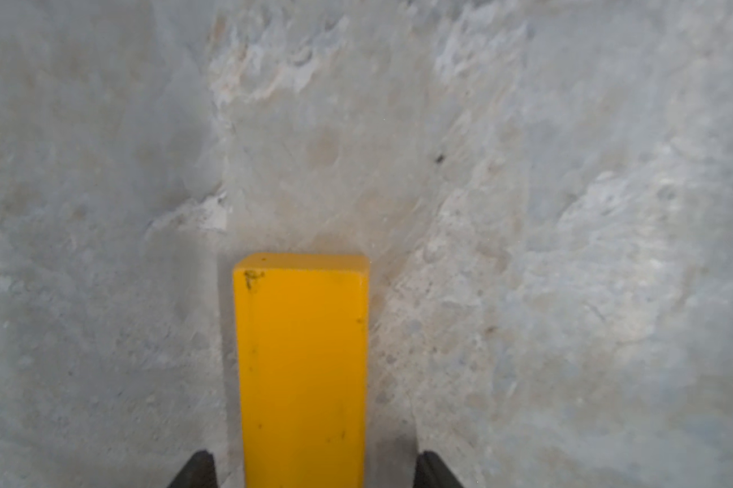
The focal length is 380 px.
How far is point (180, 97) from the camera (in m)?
0.092
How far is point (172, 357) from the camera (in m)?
0.108
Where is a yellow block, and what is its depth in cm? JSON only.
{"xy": [300, 295], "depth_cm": 7.9}
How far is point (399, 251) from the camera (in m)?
0.090
